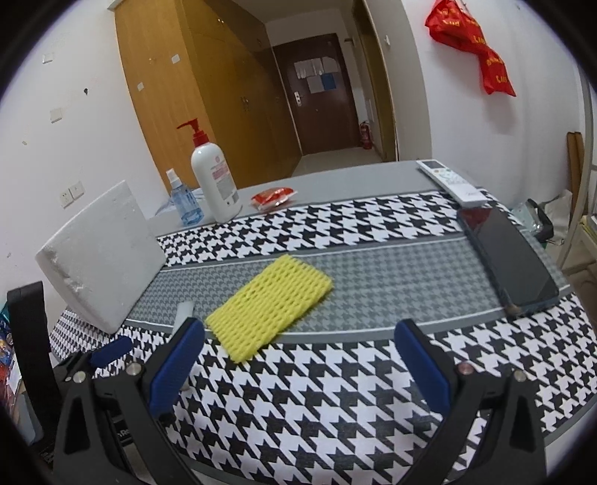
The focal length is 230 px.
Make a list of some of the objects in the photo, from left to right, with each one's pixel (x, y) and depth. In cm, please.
blue spray bottle: [186, 205]; 42.7 cm
white pump bottle: [210, 168]; 34.6 cm
red snack packet: [265, 200]; 37.4 cm
yellow foam net: [288, 287]; 21.0 cm
brown door: [316, 80]; 282.4 cm
red fire extinguisher: [366, 140]; 313.6 cm
white remote control: [466, 195]; 25.1 cm

